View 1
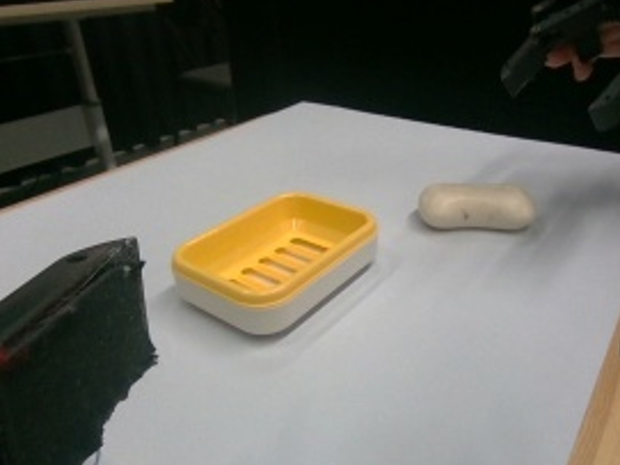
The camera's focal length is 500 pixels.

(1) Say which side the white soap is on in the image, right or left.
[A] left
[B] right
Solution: B
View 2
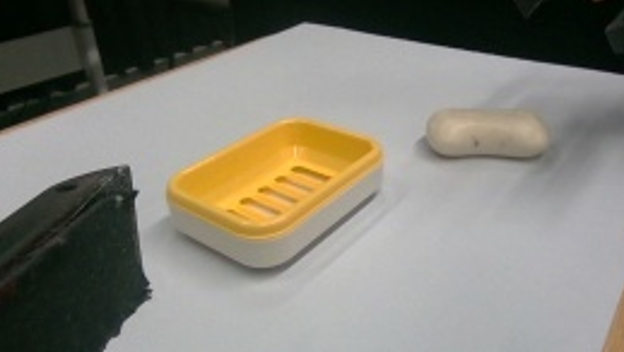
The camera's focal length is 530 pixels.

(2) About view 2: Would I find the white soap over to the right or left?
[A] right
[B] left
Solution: A
